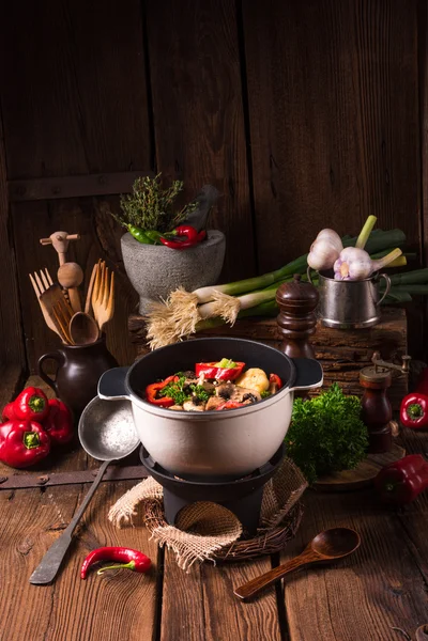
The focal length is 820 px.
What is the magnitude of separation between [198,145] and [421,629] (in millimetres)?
2008

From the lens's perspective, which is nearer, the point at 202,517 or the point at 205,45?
the point at 202,517

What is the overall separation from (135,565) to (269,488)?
418 mm

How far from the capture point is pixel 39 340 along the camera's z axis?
11.2 ft

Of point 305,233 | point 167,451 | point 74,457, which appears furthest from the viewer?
point 305,233

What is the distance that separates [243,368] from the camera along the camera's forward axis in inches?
89.4

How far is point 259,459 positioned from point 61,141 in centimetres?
169

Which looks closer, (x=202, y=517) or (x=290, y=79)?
(x=202, y=517)

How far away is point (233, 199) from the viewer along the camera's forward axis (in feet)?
10.7

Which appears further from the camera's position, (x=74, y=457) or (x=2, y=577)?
(x=74, y=457)

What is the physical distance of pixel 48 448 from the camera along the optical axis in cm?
266

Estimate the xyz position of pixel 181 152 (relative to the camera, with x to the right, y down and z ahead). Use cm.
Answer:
(-13, -66, 318)

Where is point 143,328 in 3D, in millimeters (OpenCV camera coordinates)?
(-258, 30, 3004)

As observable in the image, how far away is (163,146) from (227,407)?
1473 mm

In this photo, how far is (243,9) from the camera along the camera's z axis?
3018 mm

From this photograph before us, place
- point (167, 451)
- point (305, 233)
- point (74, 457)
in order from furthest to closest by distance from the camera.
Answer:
point (305, 233), point (74, 457), point (167, 451)

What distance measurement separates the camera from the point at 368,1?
3010mm

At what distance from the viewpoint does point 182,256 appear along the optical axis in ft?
9.58

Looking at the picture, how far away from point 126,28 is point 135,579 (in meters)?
2.00

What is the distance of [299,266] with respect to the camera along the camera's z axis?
120 inches

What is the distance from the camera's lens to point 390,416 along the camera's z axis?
98.7 inches

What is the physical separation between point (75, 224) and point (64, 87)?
0.53 m

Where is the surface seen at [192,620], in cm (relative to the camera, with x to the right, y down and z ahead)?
(-5, 70, 190)
